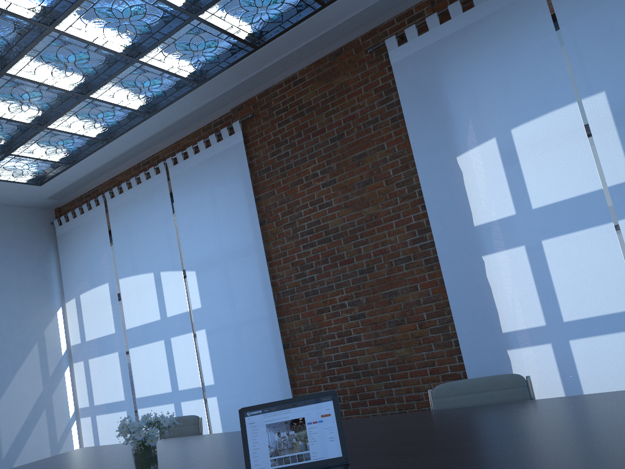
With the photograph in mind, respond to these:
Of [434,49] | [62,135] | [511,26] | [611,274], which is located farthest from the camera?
[62,135]

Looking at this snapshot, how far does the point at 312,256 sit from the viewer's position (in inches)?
211

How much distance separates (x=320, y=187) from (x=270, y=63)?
4.26ft

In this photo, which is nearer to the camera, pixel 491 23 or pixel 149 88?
pixel 491 23

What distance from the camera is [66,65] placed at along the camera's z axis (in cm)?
465

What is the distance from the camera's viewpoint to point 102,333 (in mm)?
7206

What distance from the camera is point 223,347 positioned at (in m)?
5.94

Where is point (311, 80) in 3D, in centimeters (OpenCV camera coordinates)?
(-1, -175, 541)

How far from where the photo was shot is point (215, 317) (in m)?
6.01

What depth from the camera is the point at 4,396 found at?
686cm

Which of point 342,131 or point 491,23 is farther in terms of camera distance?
point 342,131

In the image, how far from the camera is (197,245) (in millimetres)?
6200

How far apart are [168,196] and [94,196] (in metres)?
1.69

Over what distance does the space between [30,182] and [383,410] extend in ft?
17.4

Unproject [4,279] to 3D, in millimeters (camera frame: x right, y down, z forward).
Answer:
(-4118, 311, 7232)

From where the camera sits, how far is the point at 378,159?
4.97m

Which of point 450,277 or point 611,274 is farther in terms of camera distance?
point 450,277

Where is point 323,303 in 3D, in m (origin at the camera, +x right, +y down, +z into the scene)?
(0.11, 0.46, 5.28)

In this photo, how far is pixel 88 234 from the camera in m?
7.43

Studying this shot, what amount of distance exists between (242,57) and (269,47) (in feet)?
0.94

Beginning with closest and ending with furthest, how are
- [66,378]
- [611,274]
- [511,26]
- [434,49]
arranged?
[611,274], [511,26], [434,49], [66,378]

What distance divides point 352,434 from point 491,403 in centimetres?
78

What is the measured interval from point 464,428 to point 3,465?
6510 mm
